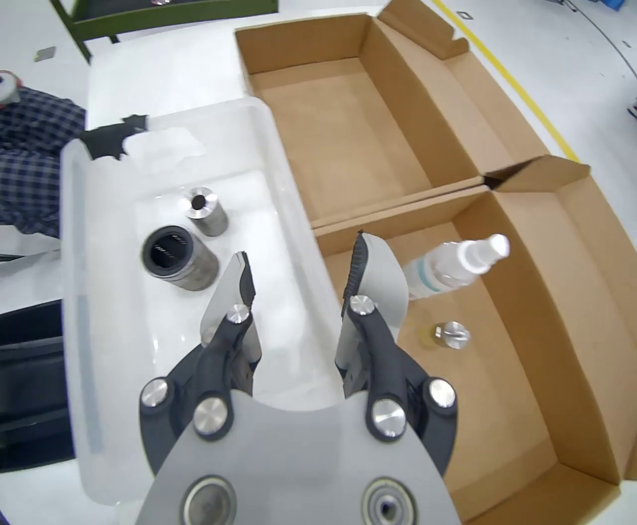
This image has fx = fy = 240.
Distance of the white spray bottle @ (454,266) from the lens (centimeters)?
The camera is 17.5 centimeters from the white spray bottle @ (454,266).
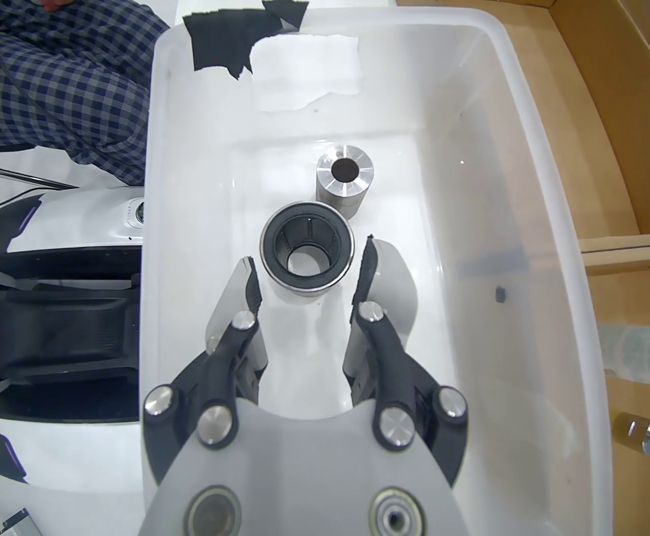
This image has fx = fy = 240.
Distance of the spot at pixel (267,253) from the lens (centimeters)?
The camera is 13.0 centimeters from the spot at pixel (267,253).
